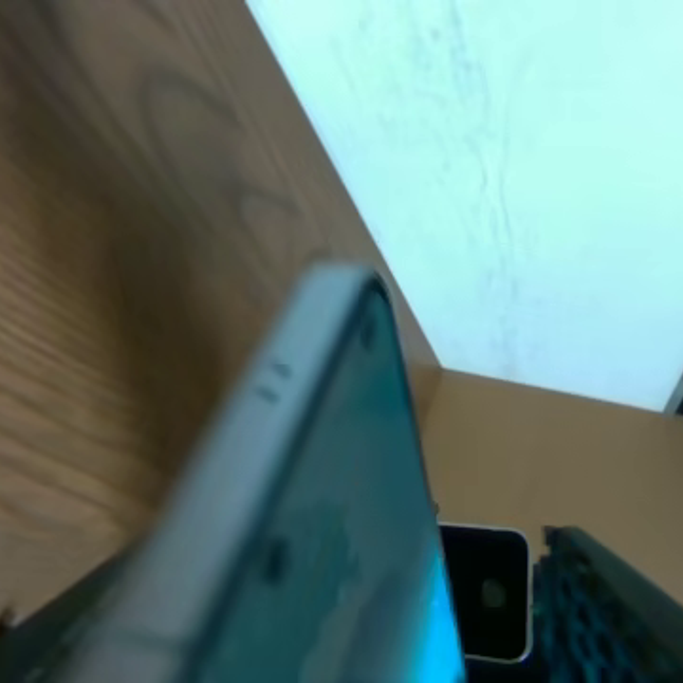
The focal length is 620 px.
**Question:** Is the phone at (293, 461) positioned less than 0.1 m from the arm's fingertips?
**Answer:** yep

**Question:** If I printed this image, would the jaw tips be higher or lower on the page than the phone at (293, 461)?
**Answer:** lower

